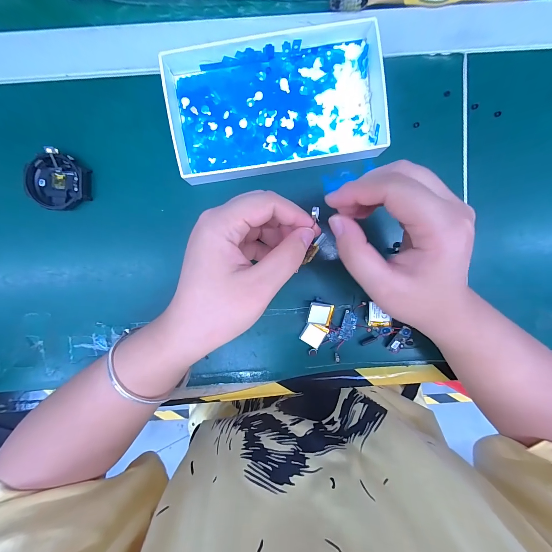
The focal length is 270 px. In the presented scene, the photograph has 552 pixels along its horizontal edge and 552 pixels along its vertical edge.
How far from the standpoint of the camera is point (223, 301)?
0.157 m

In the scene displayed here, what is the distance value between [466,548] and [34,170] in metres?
0.419

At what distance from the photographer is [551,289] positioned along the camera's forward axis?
26.4cm

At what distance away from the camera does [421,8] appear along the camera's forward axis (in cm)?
23.2

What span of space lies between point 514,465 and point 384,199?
252 mm

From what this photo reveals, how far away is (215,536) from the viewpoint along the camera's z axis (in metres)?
0.170

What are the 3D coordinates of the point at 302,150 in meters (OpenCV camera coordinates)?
(0.024, -0.113, 0.238)

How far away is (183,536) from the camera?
7.02 inches

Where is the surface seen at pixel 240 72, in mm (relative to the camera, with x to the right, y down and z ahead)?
(-31, -178, 232)

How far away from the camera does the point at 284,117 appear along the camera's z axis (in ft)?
0.770

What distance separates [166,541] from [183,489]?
0.035 meters

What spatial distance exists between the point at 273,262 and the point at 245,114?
0.158 meters

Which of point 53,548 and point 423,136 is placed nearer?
point 53,548

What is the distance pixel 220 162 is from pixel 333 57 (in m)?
0.132

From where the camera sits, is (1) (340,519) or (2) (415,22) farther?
(2) (415,22)

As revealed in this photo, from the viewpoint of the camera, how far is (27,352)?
25.4 centimetres

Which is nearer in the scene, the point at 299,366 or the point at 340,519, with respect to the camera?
the point at 340,519

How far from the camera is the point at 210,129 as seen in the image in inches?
9.39

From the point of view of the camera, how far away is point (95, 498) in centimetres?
19.4

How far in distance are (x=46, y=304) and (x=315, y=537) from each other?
0.298 metres

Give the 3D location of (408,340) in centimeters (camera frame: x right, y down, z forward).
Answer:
(12.7, 6.2, 25.4)
